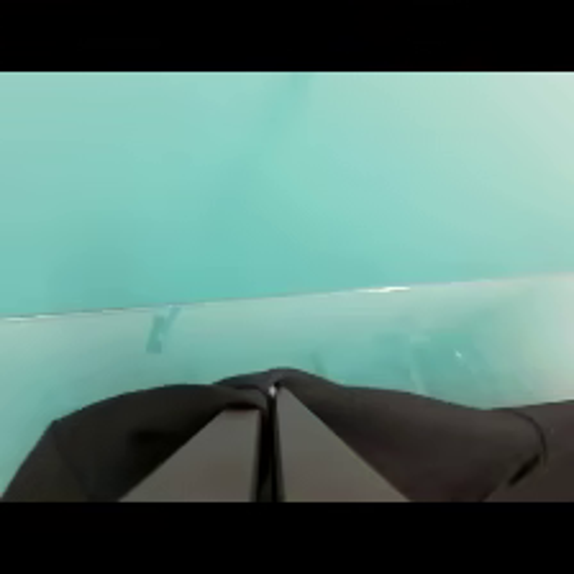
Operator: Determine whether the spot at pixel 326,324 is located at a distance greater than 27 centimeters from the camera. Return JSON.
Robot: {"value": true}
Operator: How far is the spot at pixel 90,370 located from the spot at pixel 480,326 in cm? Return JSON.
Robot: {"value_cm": 29.3}
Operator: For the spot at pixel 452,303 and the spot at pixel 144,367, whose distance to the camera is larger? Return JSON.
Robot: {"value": "spot at pixel 452,303"}
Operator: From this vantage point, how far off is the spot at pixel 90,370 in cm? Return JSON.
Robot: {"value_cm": 35.2}
